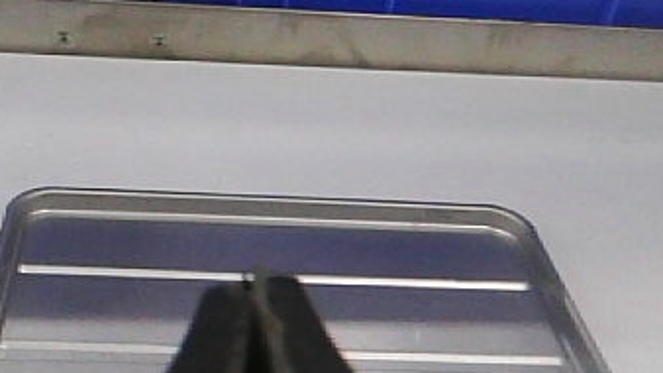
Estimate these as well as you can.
The side of the gripper that the grey metal tray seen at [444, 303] is on is the right.
Measured along the approach axis, the fingertips are short of the grey metal tray by 24.9 cm.
